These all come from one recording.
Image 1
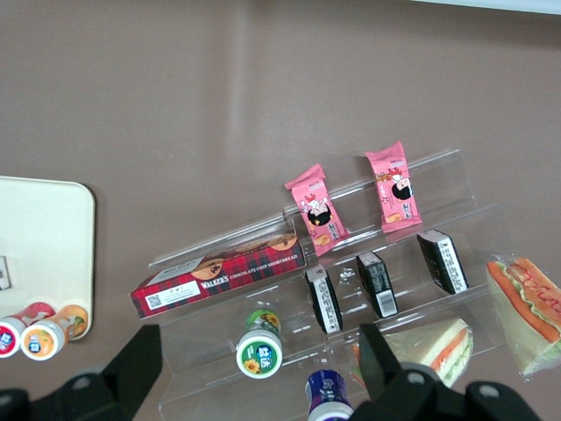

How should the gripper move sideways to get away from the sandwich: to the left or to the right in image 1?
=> left
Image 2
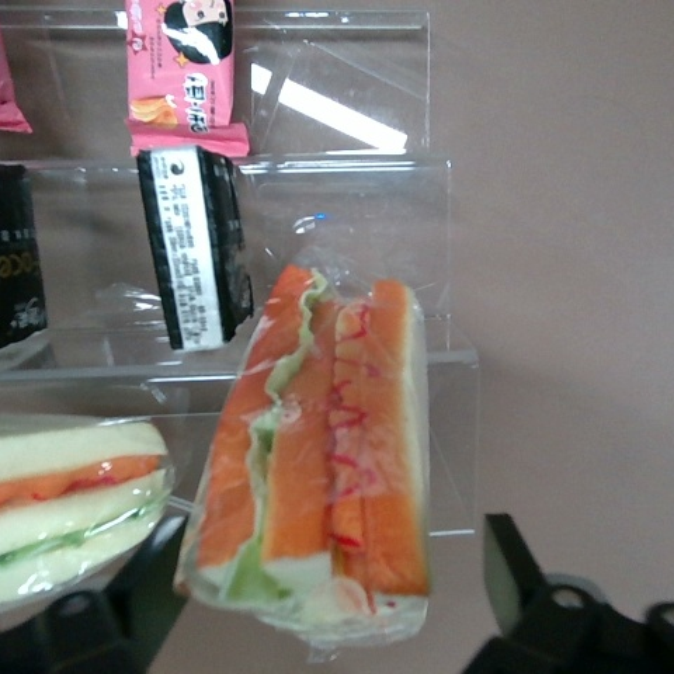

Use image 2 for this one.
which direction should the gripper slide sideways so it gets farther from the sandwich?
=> right
